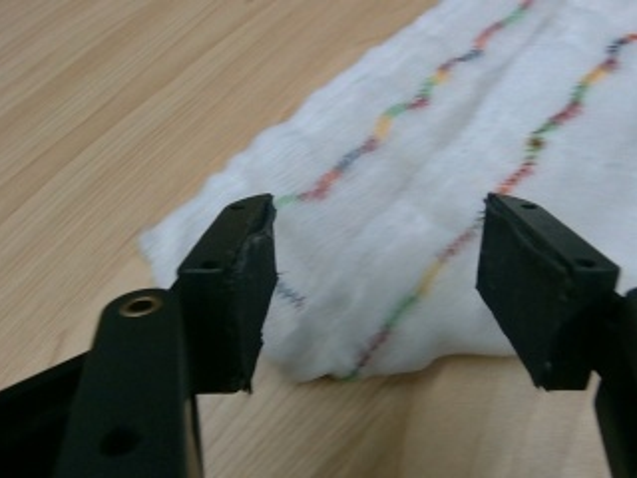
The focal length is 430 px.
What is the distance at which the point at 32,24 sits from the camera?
8.71 inches

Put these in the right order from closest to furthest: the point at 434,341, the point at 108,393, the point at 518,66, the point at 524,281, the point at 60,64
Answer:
the point at 108,393
the point at 524,281
the point at 434,341
the point at 518,66
the point at 60,64

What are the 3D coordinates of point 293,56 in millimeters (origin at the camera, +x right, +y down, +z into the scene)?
(-10, -79, 189)

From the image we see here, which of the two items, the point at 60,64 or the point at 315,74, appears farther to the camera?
the point at 60,64

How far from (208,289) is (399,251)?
0.236 feet

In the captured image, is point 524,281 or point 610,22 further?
point 610,22

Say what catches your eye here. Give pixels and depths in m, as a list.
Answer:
- cloth (544, 150): 0.137 m

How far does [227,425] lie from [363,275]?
0.058 meters

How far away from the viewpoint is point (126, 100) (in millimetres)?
190

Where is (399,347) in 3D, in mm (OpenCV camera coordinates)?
(22, 30, 118)

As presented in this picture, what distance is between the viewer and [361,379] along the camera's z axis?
12.6 centimetres

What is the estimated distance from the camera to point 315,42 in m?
0.191

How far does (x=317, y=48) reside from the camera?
0.189 m

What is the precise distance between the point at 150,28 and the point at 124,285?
0.130 meters

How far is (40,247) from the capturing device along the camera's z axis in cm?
16.2

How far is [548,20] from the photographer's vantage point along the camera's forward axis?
170mm

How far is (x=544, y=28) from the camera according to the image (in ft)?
0.547

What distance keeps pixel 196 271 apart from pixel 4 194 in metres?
0.144
